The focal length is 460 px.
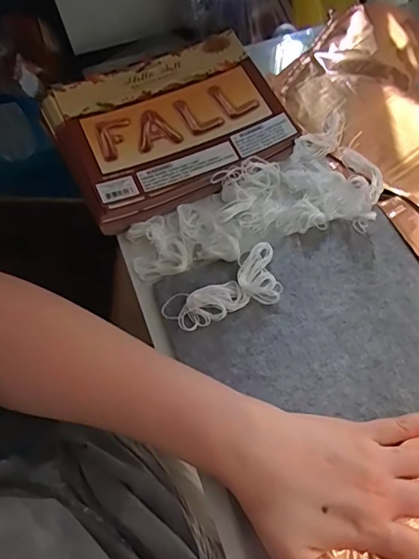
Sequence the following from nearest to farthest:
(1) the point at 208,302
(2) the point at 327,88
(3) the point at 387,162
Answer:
1. (1) the point at 208,302
2. (3) the point at 387,162
3. (2) the point at 327,88

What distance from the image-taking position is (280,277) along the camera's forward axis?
38.3cm

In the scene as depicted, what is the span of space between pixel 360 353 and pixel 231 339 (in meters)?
0.10

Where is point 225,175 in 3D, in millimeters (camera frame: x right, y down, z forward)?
(17, -93, 433)

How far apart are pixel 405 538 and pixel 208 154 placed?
1.146 ft

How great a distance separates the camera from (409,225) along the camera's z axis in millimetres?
397

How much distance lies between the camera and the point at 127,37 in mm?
1139

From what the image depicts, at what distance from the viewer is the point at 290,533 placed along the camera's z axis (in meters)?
0.26

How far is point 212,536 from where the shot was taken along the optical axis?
0.48 meters

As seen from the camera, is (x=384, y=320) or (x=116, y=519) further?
(x=116, y=519)

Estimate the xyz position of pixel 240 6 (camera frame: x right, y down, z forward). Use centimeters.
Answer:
(6.7, -53.5, 97.2)

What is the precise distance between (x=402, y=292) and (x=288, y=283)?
0.306 feet

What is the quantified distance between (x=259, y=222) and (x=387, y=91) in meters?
0.22

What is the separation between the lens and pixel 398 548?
26.2cm

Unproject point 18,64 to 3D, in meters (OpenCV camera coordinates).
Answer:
(-0.372, -0.421, 1.016)

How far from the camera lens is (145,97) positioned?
0.49 m

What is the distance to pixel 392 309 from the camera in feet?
1.18

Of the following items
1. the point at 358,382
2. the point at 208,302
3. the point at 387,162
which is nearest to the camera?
the point at 358,382

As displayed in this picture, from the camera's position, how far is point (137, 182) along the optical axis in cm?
43.3

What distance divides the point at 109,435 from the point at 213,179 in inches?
11.62

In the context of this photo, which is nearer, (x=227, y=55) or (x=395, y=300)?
(x=395, y=300)

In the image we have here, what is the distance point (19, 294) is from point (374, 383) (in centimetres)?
25.7

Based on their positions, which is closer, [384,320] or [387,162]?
[384,320]
